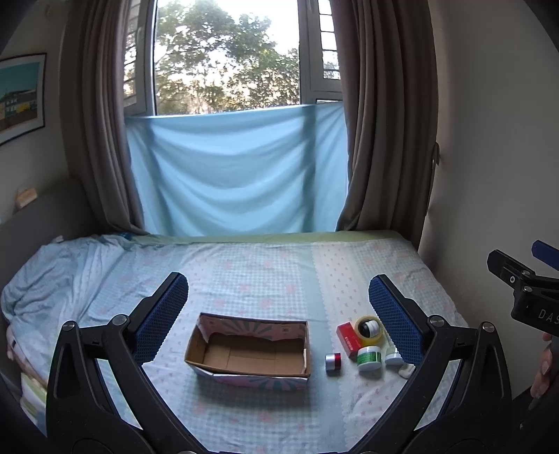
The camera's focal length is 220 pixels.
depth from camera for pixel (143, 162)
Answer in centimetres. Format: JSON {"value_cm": 108.7}
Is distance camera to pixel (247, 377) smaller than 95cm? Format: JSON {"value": true}
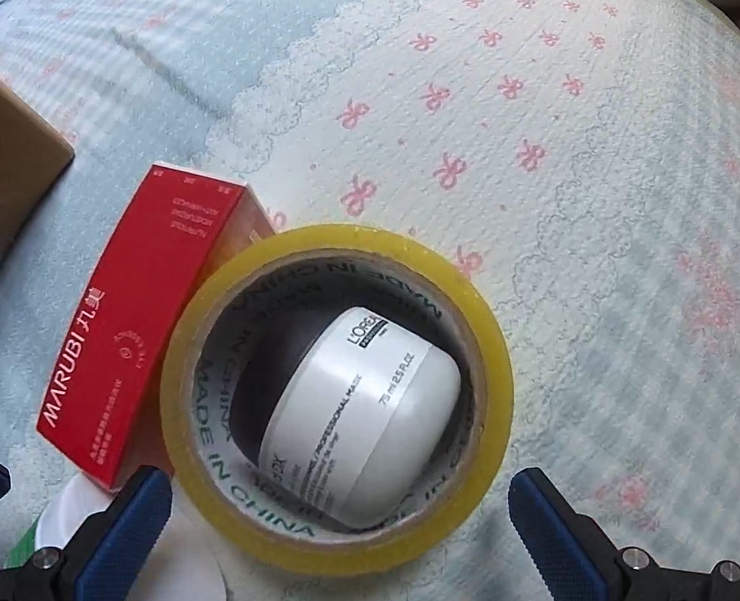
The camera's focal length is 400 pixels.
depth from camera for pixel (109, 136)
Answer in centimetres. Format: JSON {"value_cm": 17.5}
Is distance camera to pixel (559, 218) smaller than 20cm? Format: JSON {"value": true}
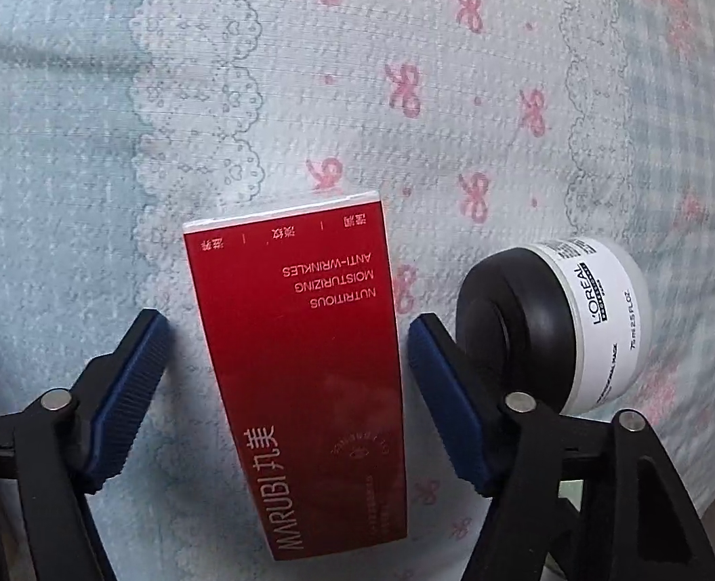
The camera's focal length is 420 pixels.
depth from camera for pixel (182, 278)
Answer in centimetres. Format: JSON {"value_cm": 11.2}
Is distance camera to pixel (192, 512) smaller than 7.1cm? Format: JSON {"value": false}
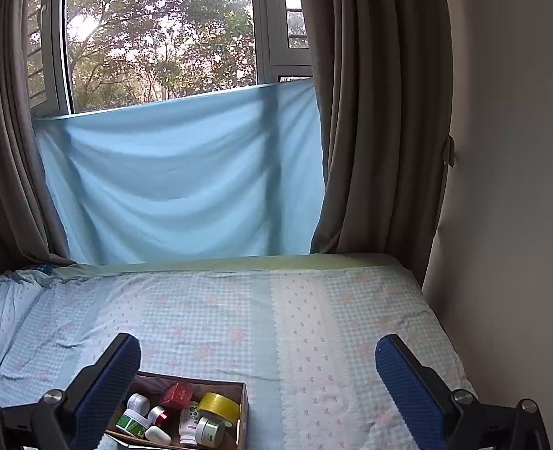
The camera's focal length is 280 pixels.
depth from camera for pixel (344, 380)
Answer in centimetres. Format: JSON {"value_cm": 58.8}
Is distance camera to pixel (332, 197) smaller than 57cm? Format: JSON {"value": false}
